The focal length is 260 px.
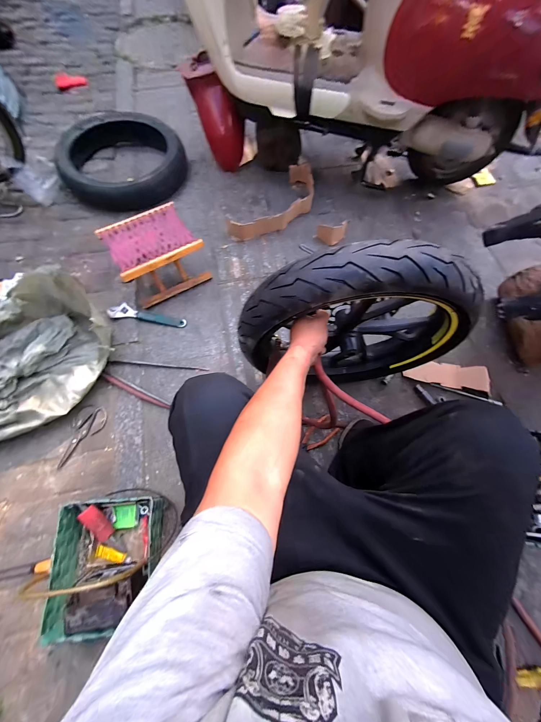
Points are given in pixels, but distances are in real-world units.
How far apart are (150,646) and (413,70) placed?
1.539 meters

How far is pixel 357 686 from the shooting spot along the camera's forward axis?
18.5 cm

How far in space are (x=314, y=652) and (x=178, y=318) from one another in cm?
98.0

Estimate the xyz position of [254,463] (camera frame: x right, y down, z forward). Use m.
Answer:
(-0.019, 0.122, 0.309)

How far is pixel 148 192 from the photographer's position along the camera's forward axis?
120.5 centimetres

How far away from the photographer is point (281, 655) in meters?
0.183

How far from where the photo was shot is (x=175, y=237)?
92.4 centimetres

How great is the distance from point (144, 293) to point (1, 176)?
34.04 inches

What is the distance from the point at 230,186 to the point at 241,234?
38.1 centimetres

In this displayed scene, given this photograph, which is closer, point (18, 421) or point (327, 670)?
point (327, 670)

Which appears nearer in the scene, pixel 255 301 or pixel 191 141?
pixel 255 301

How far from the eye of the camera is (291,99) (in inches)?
39.71

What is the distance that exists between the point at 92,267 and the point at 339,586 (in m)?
1.294

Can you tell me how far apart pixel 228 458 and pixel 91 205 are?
1.392 metres

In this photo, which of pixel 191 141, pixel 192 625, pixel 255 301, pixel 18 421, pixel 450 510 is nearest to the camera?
pixel 192 625

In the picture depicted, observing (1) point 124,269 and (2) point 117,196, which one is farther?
(2) point 117,196

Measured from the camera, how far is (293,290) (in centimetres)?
44.9

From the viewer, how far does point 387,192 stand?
4.097ft

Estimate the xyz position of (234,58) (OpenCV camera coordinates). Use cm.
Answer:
(-13.5, -112.6, 96.5)

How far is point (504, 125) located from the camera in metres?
1.117

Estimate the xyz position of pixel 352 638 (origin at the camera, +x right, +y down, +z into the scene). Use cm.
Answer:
(6.8, 22.8, 21.4)

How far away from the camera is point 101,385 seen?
0.888 metres

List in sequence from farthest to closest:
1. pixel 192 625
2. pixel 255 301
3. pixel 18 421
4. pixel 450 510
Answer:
pixel 18 421 → pixel 255 301 → pixel 450 510 → pixel 192 625
